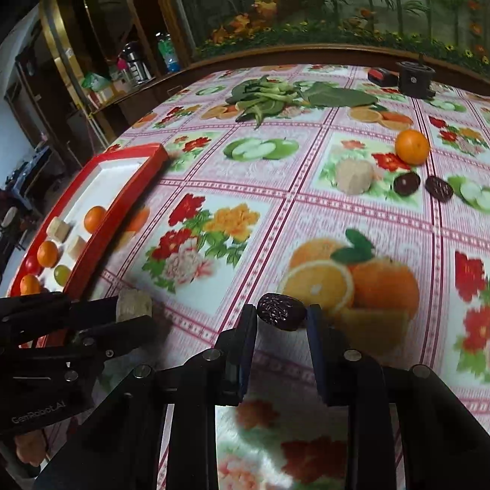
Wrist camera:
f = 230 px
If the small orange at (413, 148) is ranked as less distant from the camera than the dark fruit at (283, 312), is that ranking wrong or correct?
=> wrong
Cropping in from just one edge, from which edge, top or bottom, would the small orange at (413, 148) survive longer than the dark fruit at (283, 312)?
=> bottom
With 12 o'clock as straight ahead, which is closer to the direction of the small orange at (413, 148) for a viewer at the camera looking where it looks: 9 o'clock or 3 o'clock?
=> 3 o'clock
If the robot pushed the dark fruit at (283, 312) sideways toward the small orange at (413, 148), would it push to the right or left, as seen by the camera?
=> right
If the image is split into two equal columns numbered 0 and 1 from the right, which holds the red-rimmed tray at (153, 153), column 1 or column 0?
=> column 1
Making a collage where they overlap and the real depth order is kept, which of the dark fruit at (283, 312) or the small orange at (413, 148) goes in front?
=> the dark fruit
